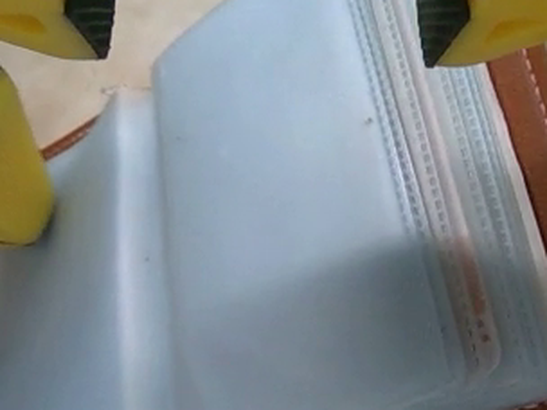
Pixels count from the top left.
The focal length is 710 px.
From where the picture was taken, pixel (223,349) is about 5 inches away.
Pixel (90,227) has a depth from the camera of 6 inches.
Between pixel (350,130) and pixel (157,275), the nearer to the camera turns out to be pixel (350,130).
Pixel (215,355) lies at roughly 5 inches from the camera.
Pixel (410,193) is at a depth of 5 inches.
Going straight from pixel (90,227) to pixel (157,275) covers 1 inch.
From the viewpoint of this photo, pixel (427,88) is 5 inches away.
